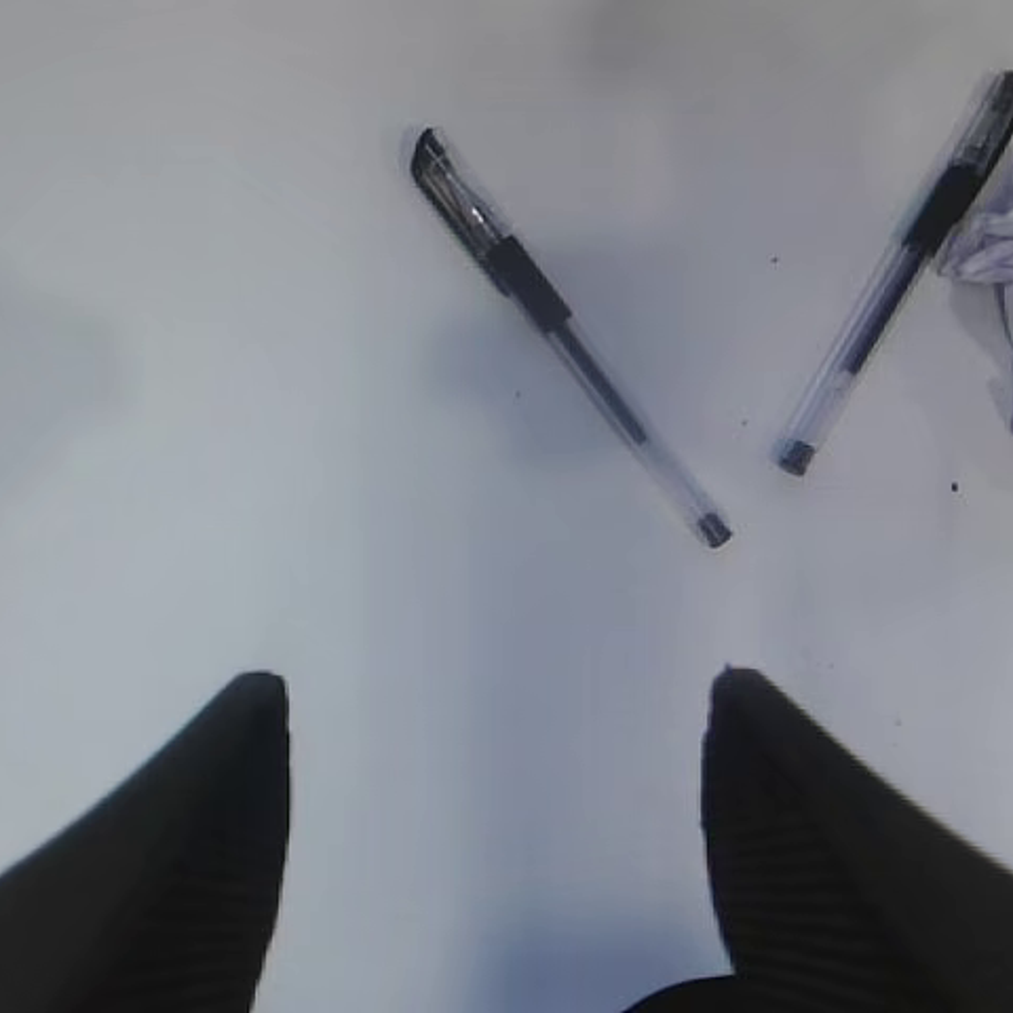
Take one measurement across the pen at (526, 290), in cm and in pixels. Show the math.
Physical span ≈ 15.1 cm
Endpoints: (416, 143), (718, 545)
Span in the image = √((718 - 416)² + (545 - 143)²) = 503 px
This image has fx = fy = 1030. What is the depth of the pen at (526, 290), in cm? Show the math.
Distance = focal length · physical span / span in the image = 1030 · 15.1 / 503 = 30.9 cm
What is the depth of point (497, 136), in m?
0.32
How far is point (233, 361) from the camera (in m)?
0.30
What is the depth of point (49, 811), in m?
0.29
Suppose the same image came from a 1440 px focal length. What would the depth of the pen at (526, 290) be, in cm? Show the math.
Distance = focal length · physical span / span in the image = 1440 · 15.1 / 503 = 43.2 cm
